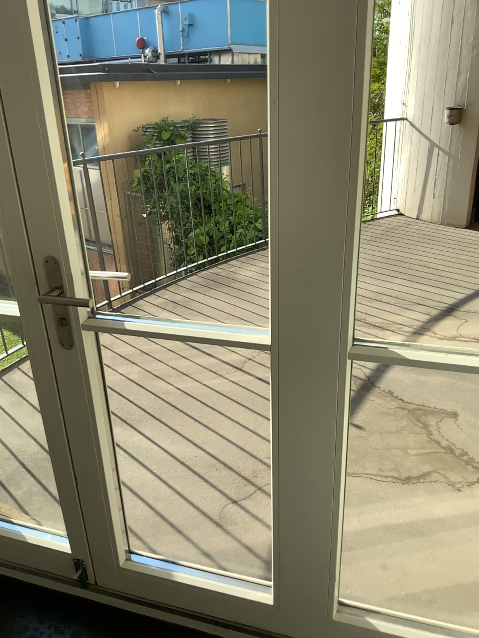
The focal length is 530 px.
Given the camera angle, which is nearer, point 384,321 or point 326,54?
point 326,54

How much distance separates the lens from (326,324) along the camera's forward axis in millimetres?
1060

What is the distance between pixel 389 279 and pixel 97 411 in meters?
1.46

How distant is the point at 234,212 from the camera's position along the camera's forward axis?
414 cm

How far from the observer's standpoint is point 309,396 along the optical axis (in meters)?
1.14

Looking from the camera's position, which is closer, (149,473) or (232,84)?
(149,473)

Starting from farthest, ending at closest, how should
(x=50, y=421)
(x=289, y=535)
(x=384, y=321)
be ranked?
(x=384, y=321) → (x=50, y=421) → (x=289, y=535)

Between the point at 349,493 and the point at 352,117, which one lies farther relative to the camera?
the point at 349,493

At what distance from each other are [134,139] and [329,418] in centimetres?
232

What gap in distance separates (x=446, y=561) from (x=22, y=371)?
1.78 metres

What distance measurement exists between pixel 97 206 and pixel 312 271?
196 cm

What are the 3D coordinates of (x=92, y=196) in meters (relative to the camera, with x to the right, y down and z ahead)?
(-0.74, -0.60, 2.65)

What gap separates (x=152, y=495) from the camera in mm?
2035

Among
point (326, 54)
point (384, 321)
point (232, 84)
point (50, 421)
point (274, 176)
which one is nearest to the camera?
point (326, 54)

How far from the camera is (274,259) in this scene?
1023mm

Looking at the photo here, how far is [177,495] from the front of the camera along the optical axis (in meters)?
2.03

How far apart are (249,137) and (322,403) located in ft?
11.0

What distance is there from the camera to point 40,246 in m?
1.19

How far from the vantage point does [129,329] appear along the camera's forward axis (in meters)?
1.24

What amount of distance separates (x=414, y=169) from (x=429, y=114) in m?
0.23

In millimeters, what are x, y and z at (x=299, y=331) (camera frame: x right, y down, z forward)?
(121, 29, 1086)

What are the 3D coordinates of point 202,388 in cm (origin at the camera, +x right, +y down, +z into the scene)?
(-19, 36, 266)

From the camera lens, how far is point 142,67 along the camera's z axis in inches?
114
